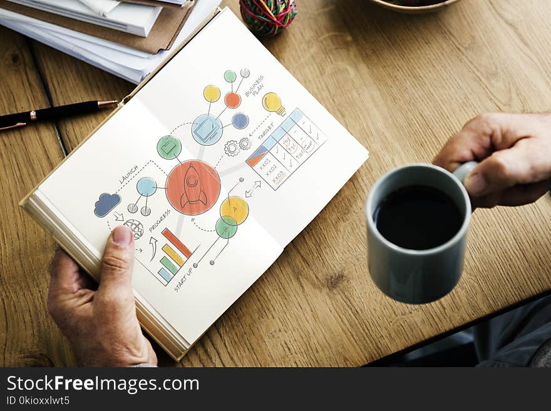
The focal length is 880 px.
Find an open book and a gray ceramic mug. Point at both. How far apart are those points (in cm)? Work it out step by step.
Open book: pixel (199, 179), depth: about 85.3 cm
Gray ceramic mug: pixel (418, 264), depth: about 68.1 cm
Offset across the image: about 19.8 cm
Depth offset = 85.3 - 68.1 = 17.2 cm
Straight-line distance = sqrt(offset across the image^2 + depth offset^2) = sqrt(19.8^2 + 17.2^2) = 26.2 cm
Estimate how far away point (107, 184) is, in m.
0.825
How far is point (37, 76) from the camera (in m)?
0.936
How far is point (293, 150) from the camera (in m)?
0.875
